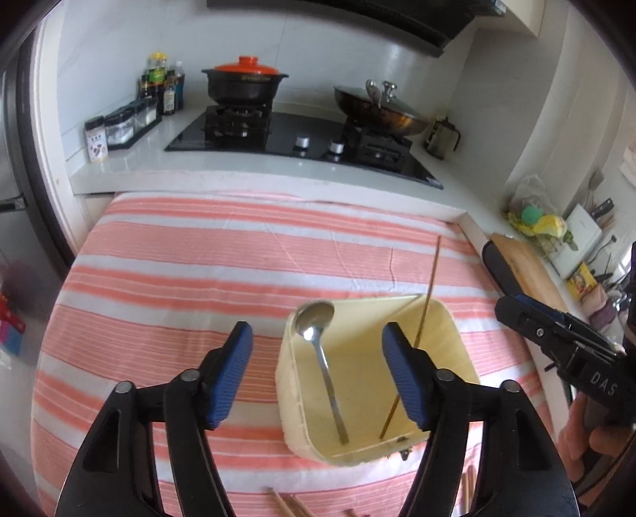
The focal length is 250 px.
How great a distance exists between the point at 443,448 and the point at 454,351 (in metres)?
0.186

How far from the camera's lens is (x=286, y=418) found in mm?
196

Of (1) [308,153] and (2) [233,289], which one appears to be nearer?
(2) [233,289]

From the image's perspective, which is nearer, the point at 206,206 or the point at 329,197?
the point at 206,206

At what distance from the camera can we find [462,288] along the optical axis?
0.437m

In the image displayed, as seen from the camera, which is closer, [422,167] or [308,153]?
[308,153]

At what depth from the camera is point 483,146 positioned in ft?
2.298

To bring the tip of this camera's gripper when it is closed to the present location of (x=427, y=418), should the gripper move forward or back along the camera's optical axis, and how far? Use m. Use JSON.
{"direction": "back", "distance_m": 0.067}

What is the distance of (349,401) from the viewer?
0.835 feet

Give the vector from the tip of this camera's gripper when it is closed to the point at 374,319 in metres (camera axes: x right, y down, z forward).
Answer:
(0.057, 0.019, 0.099)

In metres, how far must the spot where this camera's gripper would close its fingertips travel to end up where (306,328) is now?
0.060

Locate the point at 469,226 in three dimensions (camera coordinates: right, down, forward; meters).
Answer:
(0.417, -0.100, 0.568)

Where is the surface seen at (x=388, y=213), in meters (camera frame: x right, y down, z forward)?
(0.169, -0.116, 0.548)

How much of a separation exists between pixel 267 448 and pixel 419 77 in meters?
1.238

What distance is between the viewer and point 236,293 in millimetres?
321

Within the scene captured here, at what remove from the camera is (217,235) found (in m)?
0.385

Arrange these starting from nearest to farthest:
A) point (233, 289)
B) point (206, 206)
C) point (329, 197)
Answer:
point (233, 289)
point (206, 206)
point (329, 197)

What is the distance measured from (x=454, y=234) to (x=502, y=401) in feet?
1.999

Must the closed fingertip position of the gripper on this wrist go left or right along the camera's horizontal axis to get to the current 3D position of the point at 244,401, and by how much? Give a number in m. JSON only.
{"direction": "left", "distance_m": 0.078}

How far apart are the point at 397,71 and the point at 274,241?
91.9 cm

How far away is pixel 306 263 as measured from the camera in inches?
15.33

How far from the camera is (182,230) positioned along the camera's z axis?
37.3cm

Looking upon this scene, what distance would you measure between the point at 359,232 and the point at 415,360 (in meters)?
0.406

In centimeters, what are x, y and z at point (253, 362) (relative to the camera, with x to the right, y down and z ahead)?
(-7.3, 11.5, 26.4)

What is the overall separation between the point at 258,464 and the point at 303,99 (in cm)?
106.5

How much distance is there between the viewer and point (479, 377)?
302 millimetres

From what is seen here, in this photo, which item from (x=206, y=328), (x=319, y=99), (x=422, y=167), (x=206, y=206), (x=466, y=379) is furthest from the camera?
(x=319, y=99)
